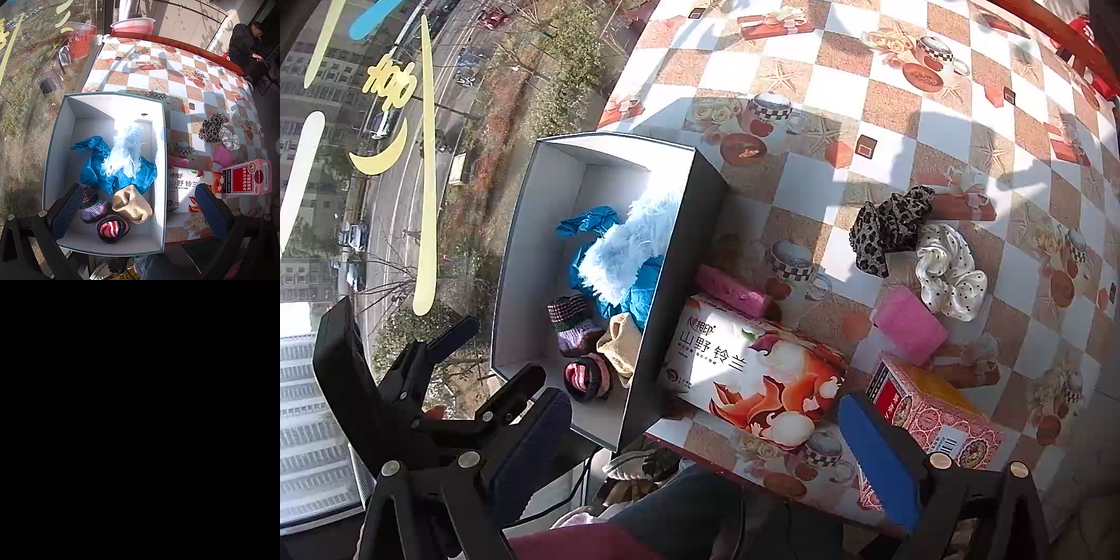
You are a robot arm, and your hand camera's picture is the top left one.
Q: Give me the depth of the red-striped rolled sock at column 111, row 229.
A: 19.0 cm, roughly.
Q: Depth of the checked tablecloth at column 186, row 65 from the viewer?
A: Depth: 46.7 cm.
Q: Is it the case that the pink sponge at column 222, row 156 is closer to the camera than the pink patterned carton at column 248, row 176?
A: No
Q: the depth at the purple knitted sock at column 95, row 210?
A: Somewhere near 21.1 cm.
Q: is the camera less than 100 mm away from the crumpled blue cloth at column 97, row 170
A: No
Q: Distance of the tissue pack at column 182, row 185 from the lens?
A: Around 23.7 cm.
